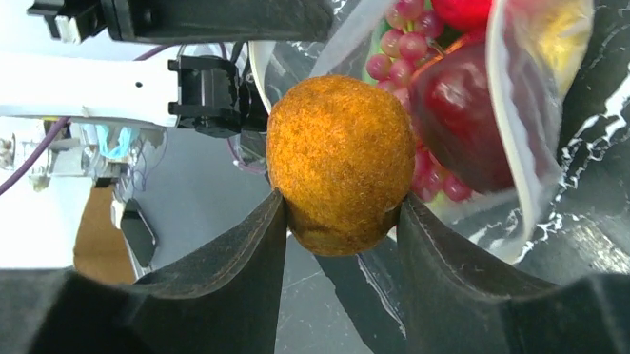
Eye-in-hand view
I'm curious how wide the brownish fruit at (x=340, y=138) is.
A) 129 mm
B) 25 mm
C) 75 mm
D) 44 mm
D)
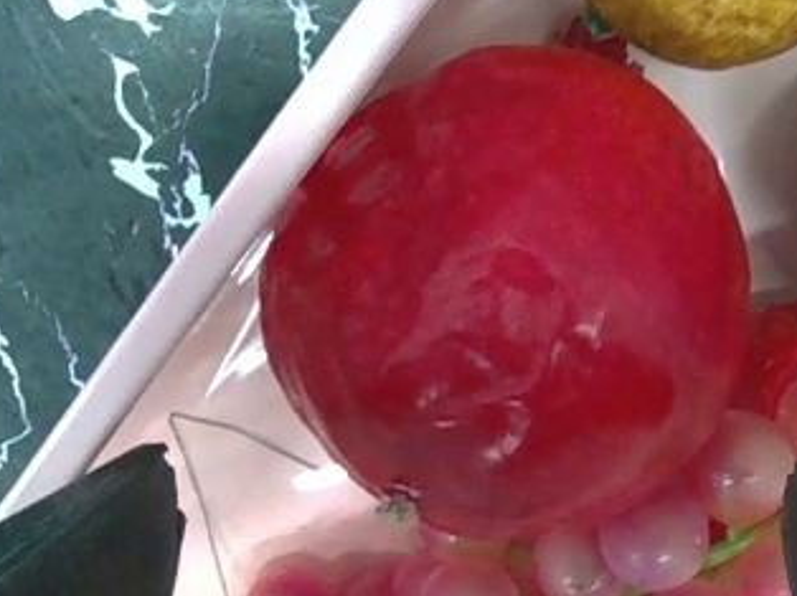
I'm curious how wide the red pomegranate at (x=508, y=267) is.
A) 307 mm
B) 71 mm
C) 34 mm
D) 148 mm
B)
